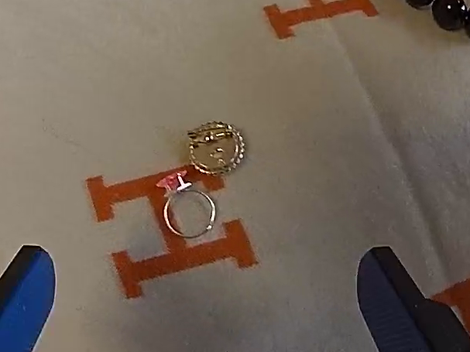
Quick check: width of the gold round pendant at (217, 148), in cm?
2.0 centimetres

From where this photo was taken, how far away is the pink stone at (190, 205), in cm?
16.0 centimetres

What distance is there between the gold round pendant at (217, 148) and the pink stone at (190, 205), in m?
0.022 metres

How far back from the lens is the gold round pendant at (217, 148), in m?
0.163 metres

